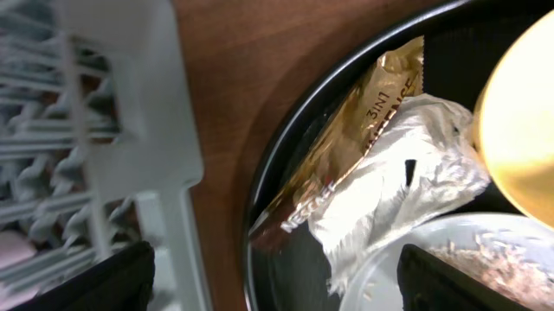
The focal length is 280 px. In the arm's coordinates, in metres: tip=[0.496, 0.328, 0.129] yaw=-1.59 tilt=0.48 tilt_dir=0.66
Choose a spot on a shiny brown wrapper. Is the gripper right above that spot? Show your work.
Shiny brown wrapper: at (391, 81)
Spot straight below the gripper: (317, 202)
Error right in the image: about 0.043 m
Error up in the image: about 0.075 m
Image right, in the arm's axes = (cos(yaw), sin(yaw)) = (cos(-1.59), sin(-1.59)) = (-0.019, -1.000)
Image up, in the arm's axes = (-sin(yaw), cos(yaw)) = (1.000, -0.019)
Move = error right * image right + error up * image up = 0.043 * (-0.019, -1.000) + 0.075 * (1.000, -0.019) = (0.074, -0.044) m
Target = tip + move = (0.496, 0.328) + (0.074, -0.044) = (0.570, 0.284) m
Length of the move = sqrt(0.074^2 + (-0.044)^2) = 0.086 m
Lined up (within 0.02 m)? 0.086 >= 0.02, so no
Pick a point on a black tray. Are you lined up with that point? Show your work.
Black tray: at (287, 276)
Spot straight below the gripper: (317, 202)
Error right in the image: about -0.029 m
Error up in the image: about -0.073 m
Image right, in the arm's axes = (cos(yaw), sin(yaw)) = (cos(-1.59), sin(-1.59)) = (-0.019, -1.000)
Image up, in the arm's axes = (-sin(yaw), cos(yaw)) = (1.000, -0.019)
Move = error right * image right + error up * image up = -0.029 * (-0.019, -1.000) + (-0.073) * (1.000, -0.019) = (-0.072, 0.030) m
Target = tip + move = (0.496, 0.328) + (-0.072, 0.030) = (0.424, 0.358) m
Length of the move = sqrt((-0.072)^2 + 0.030^2) = 0.078 m
Lined up (within 0.02 m)? 0.078 >= 0.02, so no
